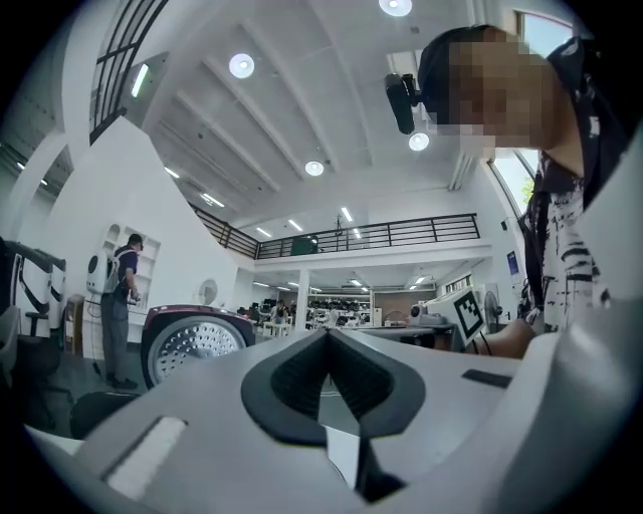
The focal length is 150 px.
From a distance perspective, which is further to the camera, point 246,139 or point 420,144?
point 246,139

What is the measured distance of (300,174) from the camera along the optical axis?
588.6cm

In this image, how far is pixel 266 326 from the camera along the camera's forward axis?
5.421m

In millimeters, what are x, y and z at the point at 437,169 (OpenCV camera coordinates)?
(3979, -2993, 4100)

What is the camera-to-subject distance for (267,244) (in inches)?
240.31

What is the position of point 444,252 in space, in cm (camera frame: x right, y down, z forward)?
(312.9, -6.9, 328.9)

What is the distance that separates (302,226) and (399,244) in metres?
5.258

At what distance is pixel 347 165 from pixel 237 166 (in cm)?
445.0

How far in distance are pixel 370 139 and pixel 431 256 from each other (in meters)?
4.032

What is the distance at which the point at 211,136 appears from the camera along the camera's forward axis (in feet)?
12.529

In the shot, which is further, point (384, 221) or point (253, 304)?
point (253, 304)

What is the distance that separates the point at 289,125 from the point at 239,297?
705.9 cm

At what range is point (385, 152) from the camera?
14.404ft

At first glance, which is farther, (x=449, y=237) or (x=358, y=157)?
(x=358, y=157)

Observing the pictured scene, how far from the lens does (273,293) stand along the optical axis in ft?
26.306

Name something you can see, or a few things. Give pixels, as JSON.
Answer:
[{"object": "open lid", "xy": [191, 346]}, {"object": "person", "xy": [116, 301]}]

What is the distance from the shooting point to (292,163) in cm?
530.9

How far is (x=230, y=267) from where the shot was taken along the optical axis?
342.2 cm
